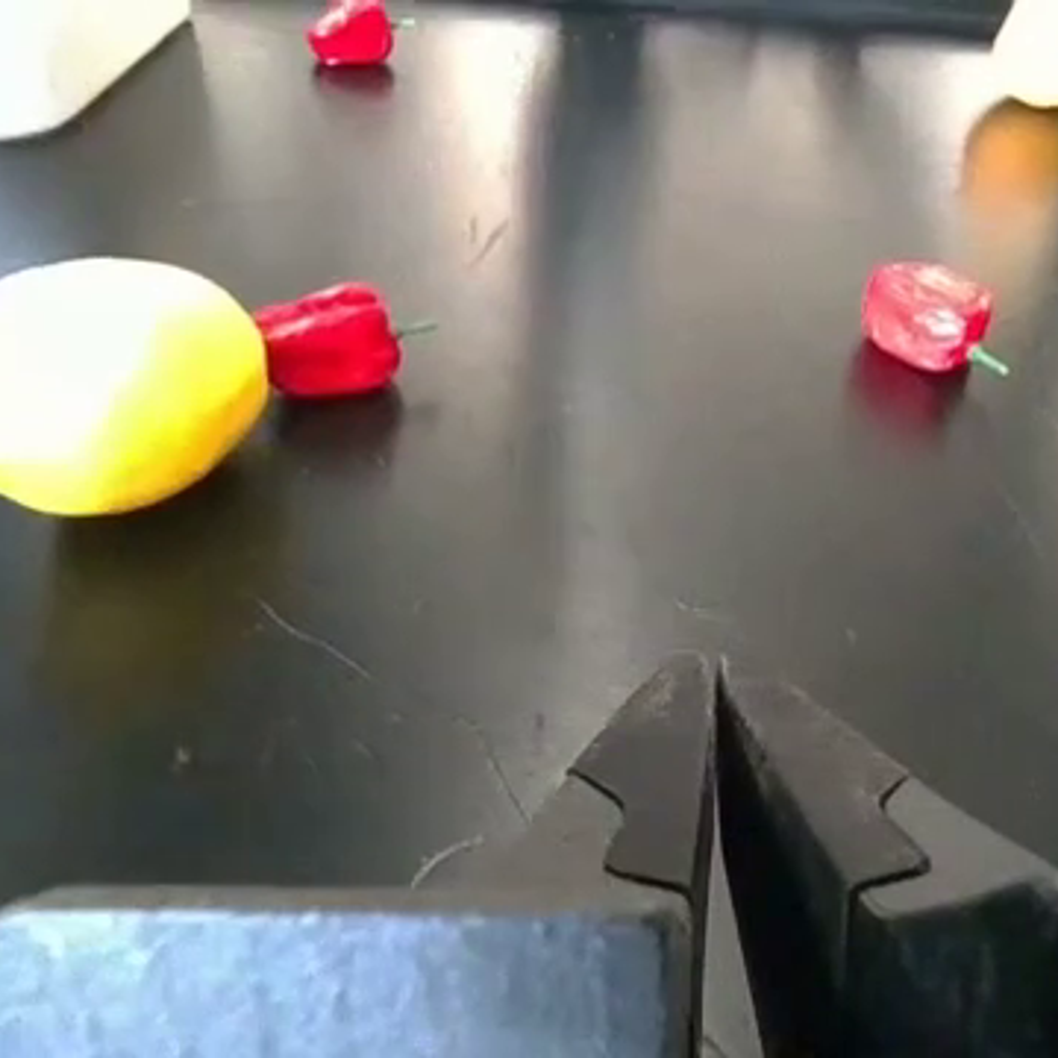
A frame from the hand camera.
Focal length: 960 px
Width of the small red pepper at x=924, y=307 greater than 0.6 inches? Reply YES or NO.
YES.
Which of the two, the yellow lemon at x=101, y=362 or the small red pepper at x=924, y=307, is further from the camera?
small red pepper
